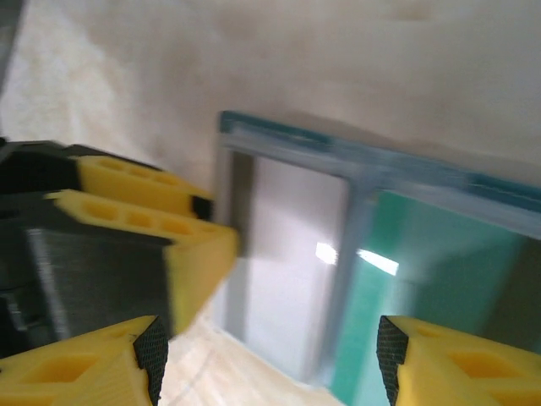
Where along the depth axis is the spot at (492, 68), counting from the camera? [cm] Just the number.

8.1

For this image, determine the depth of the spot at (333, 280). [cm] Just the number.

11.1

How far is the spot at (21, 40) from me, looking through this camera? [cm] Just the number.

29.9

